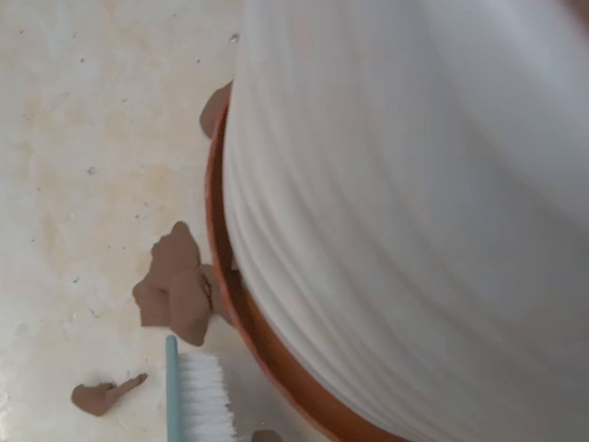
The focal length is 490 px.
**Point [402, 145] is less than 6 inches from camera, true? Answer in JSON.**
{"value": true}

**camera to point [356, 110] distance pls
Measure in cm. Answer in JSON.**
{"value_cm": 7}

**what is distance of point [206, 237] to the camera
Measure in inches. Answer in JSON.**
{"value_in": 9}

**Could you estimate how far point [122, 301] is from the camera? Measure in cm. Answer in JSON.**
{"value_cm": 20}

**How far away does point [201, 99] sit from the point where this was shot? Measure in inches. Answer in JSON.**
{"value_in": 9}

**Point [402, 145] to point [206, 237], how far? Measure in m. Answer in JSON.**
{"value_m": 0.16}

